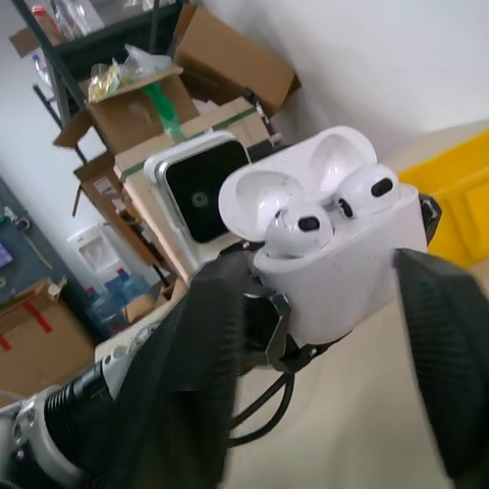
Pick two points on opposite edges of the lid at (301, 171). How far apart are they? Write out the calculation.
Real span ≈ 4.7 cm
Endpoints: (224, 222), (360, 133)
Span in the image = sqrt((360 - 224)^2 + (222 - 133)^2) = 163 px
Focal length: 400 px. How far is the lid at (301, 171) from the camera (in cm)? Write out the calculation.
Depth = focal length * real span / span in the image = 400 * 4.7 / 163 = 11.5 cm
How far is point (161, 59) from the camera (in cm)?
95.0
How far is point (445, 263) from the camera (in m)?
0.09
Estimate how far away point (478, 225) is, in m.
0.36
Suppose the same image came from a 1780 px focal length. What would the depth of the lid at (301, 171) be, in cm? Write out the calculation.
Depth = focal length * real span / span in the image = 1780 * 4.7 / 163 = 51.3 cm
